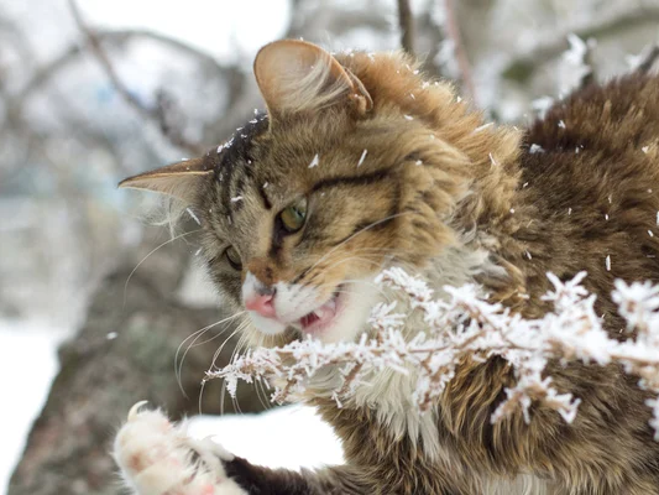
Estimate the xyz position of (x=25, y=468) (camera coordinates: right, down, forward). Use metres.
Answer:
(-1.04, 0.76, 2.40)

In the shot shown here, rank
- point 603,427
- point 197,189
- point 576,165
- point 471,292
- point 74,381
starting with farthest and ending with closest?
point 74,381
point 197,189
point 576,165
point 603,427
point 471,292

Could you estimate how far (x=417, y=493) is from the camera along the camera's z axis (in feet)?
4.81

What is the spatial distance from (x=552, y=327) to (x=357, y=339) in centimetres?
70

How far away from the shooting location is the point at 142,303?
3.07 metres

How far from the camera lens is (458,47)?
2589mm

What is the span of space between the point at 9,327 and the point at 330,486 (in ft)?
21.9

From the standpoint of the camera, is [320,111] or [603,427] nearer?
[603,427]

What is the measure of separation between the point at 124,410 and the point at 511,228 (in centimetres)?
175

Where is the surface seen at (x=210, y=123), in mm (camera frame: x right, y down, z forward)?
(-730, -765, 4285)

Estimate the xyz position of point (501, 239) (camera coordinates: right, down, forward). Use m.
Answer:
(0.34, -0.02, 1.39)

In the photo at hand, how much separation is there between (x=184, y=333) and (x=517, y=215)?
5.94 ft

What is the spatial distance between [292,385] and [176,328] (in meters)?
1.83

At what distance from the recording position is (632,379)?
125cm

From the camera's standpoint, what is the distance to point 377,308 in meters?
1.11

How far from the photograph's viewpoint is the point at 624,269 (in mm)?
1333

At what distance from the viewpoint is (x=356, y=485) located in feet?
5.02

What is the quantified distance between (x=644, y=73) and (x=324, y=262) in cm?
115

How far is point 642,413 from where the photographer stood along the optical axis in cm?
125

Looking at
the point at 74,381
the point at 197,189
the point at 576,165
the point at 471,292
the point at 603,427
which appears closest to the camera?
the point at 471,292

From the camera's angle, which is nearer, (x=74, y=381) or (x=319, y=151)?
(x=319, y=151)

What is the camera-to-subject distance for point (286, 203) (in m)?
1.45
